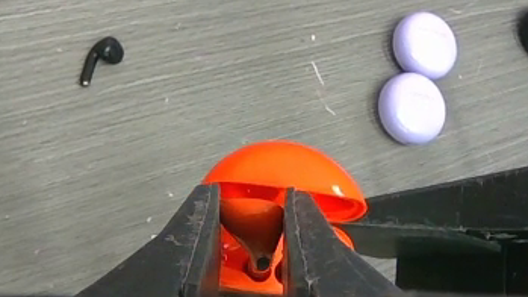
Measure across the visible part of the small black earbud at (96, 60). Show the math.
Actual size ≈ 2.5 cm
Edges: (82, 70), (119, 44)
Size in the image = √((119 − 82)² + (70 − 44)²) = 45 px
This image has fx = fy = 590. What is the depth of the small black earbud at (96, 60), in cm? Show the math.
Distance = focal length × actual size / size in the image = 590 × 2.5 / 45 = 32.8 cm
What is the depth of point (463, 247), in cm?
18.7
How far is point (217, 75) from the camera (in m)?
0.365
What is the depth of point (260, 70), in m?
0.377
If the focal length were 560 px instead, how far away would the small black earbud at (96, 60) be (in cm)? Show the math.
Distance = focal length × actual size / size in the image = 560 × 2.5 / 45 = 31.1 cm
